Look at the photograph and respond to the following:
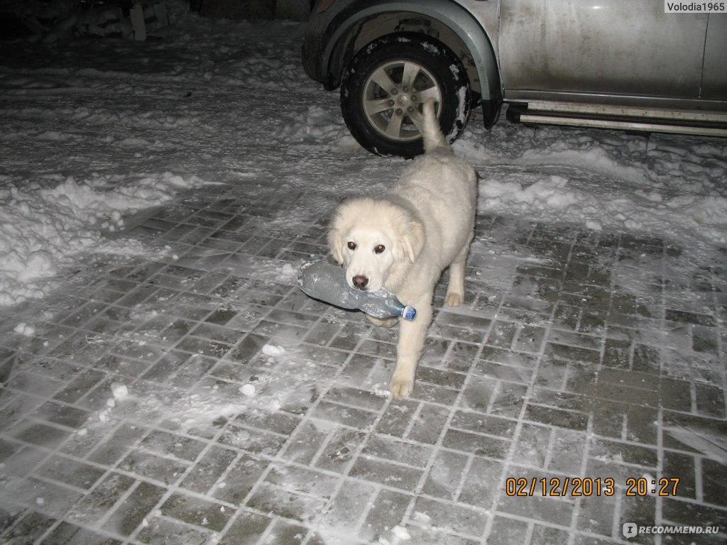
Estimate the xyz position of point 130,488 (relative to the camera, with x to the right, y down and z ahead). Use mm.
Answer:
(-1132, 1053, 2879)

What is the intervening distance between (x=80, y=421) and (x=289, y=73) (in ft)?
26.1

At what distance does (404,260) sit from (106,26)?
12488 mm

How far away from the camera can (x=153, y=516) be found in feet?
8.95

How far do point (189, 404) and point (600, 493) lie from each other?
87.8 inches

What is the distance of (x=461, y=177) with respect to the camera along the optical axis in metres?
4.09

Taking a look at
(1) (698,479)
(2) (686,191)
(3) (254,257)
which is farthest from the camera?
(2) (686,191)

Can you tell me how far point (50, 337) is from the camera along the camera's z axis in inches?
157

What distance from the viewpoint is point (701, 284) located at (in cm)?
447

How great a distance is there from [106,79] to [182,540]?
9.20m

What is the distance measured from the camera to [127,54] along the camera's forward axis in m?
11.5

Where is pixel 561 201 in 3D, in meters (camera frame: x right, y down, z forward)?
(1.91, -0.69, 5.70)

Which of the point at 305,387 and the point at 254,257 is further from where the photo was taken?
the point at 254,257

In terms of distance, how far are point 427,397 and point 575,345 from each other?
1.11m

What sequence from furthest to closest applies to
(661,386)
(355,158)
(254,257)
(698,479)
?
(355,158)
(254,257)
(661,386)
(698,479)

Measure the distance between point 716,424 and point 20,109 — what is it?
9.26 m

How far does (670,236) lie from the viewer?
513 centimetres

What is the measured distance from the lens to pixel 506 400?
134 inches

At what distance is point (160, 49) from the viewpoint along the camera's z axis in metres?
12.0

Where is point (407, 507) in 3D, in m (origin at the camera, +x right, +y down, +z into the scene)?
(0.21, 1.09, 2.76)

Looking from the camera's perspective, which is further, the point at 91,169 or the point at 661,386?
the point at 91,169

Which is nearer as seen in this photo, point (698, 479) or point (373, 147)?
point (698, 479)

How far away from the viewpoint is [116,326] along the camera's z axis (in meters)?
4.12
